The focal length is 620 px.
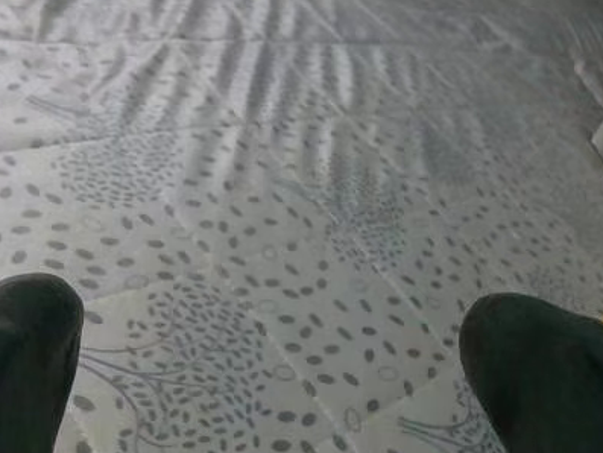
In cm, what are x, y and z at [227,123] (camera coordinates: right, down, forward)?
(-5.1, -6.9, 41.6)

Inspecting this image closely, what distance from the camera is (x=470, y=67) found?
72.2cm

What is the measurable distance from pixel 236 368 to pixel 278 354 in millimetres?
26

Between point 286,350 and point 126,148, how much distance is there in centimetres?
15.2

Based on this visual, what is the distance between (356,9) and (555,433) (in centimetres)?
65.6

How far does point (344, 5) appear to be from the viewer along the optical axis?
678 mm

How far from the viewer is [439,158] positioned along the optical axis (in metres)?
0.520

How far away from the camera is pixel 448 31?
0.785 metres

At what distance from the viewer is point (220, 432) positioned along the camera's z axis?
25.0 cm

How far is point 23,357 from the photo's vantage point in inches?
2.85

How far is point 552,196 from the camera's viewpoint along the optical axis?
574mm

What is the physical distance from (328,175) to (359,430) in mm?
194

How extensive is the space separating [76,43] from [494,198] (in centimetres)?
34.1

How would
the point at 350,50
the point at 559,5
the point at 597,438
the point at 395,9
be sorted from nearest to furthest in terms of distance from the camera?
the point at 597,438, the point at 350,50, the point at 395,9, the point at 559,5

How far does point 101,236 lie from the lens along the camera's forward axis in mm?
296

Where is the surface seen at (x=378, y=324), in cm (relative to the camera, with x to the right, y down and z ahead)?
(4.2, 5.4, 34.0)

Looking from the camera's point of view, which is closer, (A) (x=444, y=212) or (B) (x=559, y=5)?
(A) (x=444, y=212)

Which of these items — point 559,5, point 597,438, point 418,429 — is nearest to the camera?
point 597,438

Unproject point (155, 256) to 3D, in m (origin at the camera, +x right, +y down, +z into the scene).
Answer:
(-0.074, 0.015, 0.303)

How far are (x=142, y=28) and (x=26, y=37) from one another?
9.4 centimetres

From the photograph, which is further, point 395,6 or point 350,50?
point 395,6

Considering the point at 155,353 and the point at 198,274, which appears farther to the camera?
the point at 198,274

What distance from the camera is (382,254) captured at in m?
0.388
